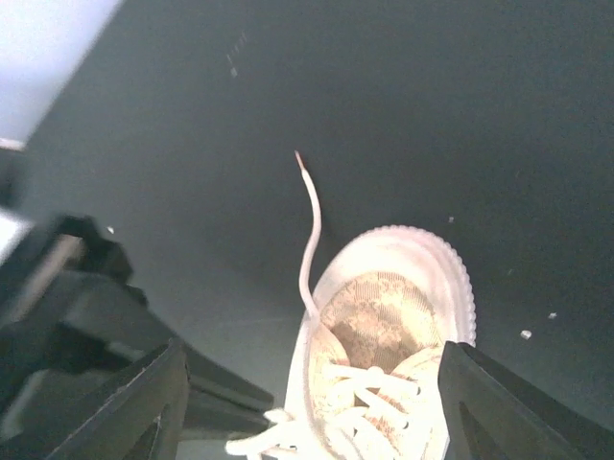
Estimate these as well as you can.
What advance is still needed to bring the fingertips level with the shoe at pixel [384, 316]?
about 9.0 centimetres
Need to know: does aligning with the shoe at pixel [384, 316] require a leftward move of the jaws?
nope
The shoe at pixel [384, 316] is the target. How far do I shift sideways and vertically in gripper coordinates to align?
right: 3.9 centimetres, down: 5.7 centimetres
